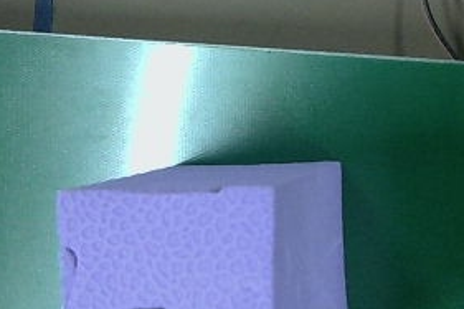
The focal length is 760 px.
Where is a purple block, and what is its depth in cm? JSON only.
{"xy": [205, 294], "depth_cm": 18.4}
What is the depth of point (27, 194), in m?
0.262
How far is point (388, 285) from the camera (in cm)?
22.6
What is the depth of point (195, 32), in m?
0.329
